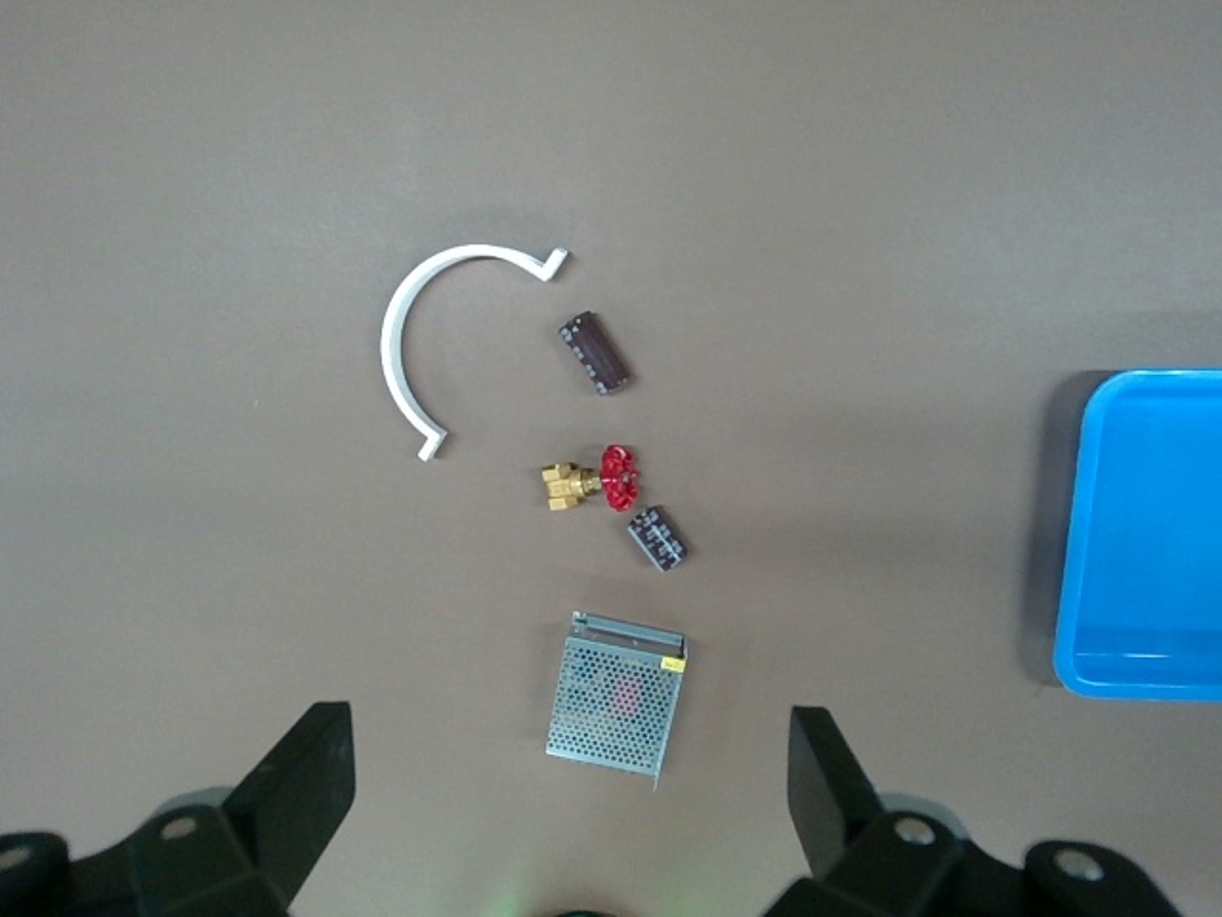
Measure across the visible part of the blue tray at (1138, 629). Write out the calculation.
True span ≈ 26.2 cm
Opposite edges: (1137, 371), (1137, 698)
Span in the image = 698 - 371 = 327 px
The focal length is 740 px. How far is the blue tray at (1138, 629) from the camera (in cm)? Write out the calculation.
Distance = focal length * true span / span in the image = 740 * 26.2 / 327 = 59.3 cm
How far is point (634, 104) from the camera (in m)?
0.556
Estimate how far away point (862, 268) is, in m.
0.569
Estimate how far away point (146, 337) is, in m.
0.613
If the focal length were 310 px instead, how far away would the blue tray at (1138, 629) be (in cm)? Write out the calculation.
Distance = focal length * true span / span in the image = 310 * 26.2 / 327 = 24.8 cm
